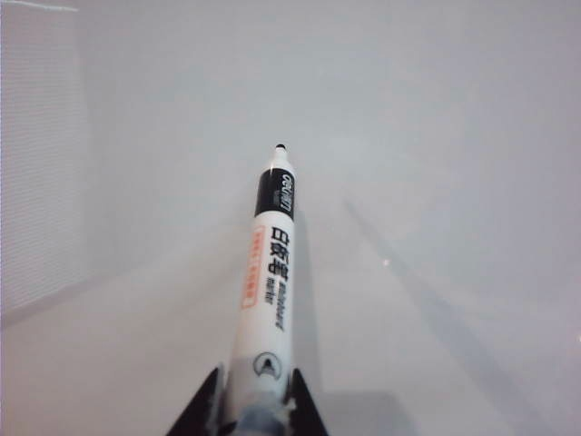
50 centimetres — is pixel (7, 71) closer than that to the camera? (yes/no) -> yes
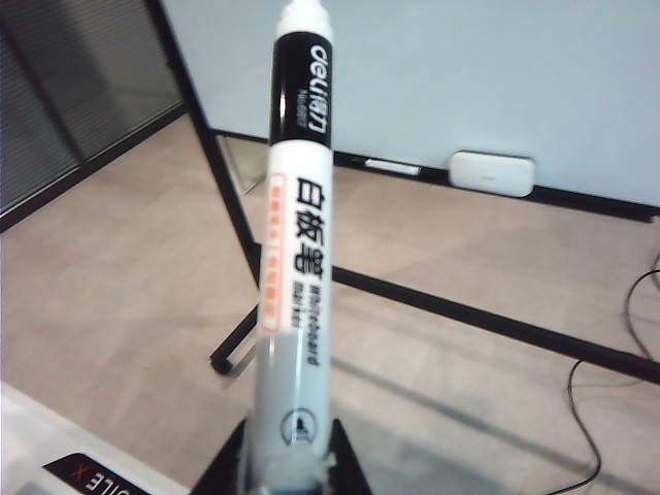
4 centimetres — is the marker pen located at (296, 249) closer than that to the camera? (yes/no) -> no
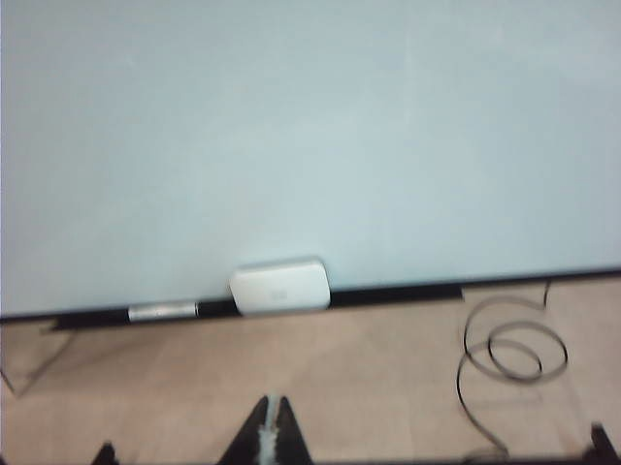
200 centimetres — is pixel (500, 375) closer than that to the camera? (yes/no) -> yes
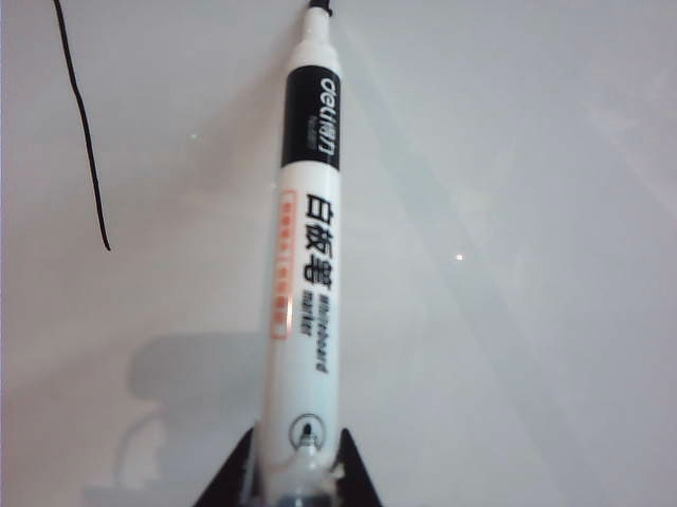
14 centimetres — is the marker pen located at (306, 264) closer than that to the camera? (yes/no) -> yes
